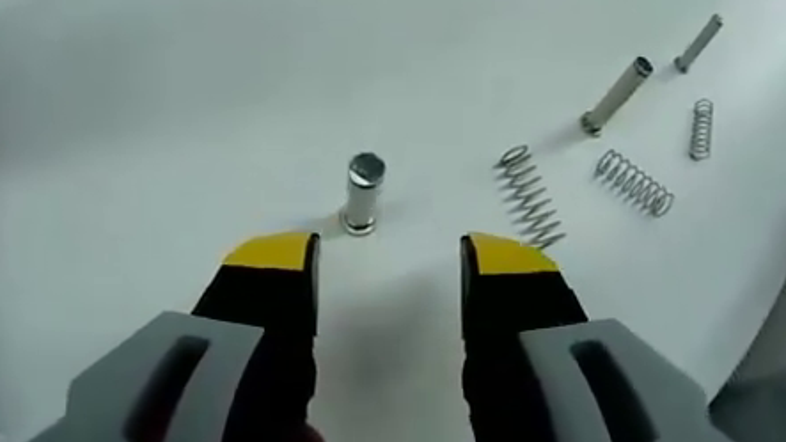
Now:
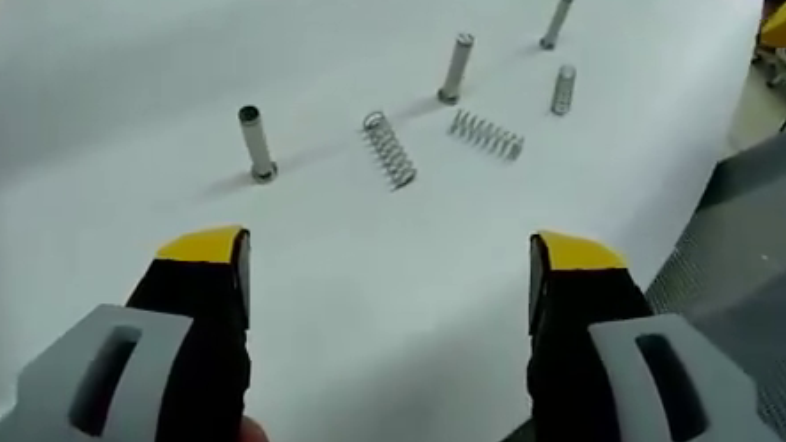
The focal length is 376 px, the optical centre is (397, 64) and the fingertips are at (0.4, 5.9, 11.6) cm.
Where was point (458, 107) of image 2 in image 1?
[602, 142]
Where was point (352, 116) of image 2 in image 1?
[480, 146]
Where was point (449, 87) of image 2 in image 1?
[598, 117]
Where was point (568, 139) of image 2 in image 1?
[714, 194]
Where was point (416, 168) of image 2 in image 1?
[558, 225]
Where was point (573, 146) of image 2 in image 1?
[719, 204]
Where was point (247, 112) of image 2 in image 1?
[366, 160]
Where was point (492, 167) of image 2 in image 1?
[639, 225]
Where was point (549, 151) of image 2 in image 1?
[695, 208]
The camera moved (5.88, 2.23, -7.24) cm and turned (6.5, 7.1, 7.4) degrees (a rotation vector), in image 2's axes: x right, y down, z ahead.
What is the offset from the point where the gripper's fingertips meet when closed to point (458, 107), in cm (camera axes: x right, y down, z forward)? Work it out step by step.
Match in image 1: (602, 142)
Lens distortion: too large to triangulate
Estimated depth ~ 28.0 cm
Right of the camera = (x - centre x) * depth / focal length = (458 - 397) * 28.0 / 376 = 4.5 cm
Down from the camera = (y - centre y) * depth / focal length = (107 - 64) * 28.0 / 376 = 3.2 cm
Offset = (right, down, depth) - fingertips = (4.5, 3.2, 28.0) - (0.4, 5.9, 11.6) = (4.1, -2.7, 16.4) cm
Would closing now pinch that exact spot? no
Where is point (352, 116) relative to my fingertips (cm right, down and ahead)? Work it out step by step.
Match in image 1: (480, 146)
Lens distortion: small
Corrected for the turn = (480, 146) rotated by (-6.5, -7.1, -7.4) degrees = (447, 181)
Parallax in x = 447 - 352 = 95 px
Pixels from centre = 447 - 397 = 50 px
Depth = (focal length * move right - pixels from centre * move ahead) / parallax = (376 * 5.88 - 50 * (-7.24)) / 95 = (2210.88 - (-362)) / 95 = 2572.88 / 95 = 27.1 cm
Right of the camera = (x - centre x) * depth / focal length = (352 - 397) * 27.1 / 376 = -3.2 cm
Down from the camera = (y - centre y) * depth / focal length = (116 - 64) * 27.1 / 376 = 3.7 cm
Offset = (right, down, depth) - fingertips = (-3.2, 3.7, 27.1) - (0.4, 5.9, 11.6) = (-3.6, -2.2, 15.5) cm
Would closing now pinch that exact spot? no
